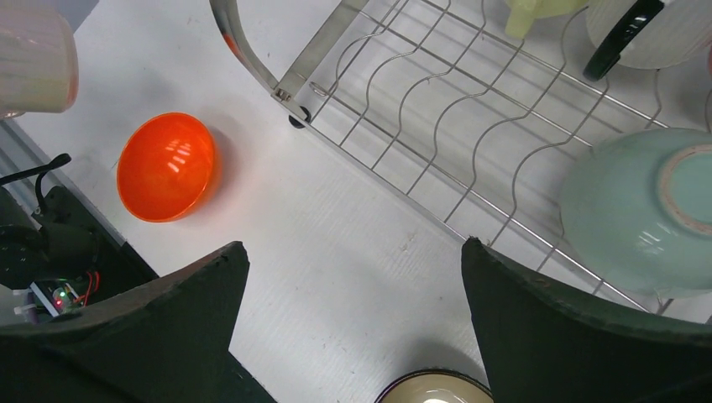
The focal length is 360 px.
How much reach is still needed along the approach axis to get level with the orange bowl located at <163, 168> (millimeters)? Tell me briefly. Roughly 195 millimeters.
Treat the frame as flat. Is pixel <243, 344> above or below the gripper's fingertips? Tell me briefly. Pixel <243, 344> appears below the gripper's fingertips in the frame.
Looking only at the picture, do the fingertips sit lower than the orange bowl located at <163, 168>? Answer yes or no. Yes.
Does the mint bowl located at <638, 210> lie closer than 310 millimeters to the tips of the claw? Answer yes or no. Yes
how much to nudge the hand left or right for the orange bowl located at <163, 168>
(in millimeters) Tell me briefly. Just about 206 millimeters left.
